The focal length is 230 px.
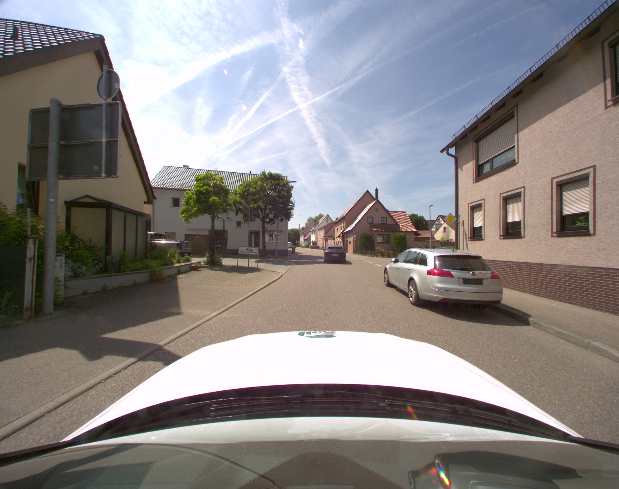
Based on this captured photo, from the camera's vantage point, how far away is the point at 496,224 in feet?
27.3

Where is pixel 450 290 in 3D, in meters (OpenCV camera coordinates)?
(2.96, 1.02, 5.04)

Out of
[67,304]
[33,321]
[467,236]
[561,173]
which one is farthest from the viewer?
[467,236]

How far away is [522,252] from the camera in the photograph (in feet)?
23.6

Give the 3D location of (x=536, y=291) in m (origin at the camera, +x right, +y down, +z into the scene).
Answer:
(6.41, 1.39, 6.67)

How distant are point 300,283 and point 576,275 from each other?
789 cm

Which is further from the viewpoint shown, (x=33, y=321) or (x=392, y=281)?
(x=392, y=281)

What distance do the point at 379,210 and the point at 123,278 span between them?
32614 mm

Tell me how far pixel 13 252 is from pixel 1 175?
242cm

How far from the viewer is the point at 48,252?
4699mm

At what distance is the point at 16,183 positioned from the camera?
18.4 feet

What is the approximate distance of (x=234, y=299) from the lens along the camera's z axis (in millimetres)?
6486

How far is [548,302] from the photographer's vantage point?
593cm

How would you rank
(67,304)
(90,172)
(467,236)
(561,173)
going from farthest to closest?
1. (467,236)
2. (561,173)
3. (67,304)
4. (90,172)

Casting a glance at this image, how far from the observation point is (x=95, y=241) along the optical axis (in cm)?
731

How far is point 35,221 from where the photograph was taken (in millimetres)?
5105

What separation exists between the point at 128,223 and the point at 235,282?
446cm

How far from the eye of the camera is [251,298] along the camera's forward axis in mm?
6709

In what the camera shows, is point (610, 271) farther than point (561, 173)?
No

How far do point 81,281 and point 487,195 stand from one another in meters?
13.2

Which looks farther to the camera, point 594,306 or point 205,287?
point 205,287

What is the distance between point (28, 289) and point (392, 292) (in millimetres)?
8532

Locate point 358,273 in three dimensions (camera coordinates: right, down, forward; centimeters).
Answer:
(234, 158, 1206)
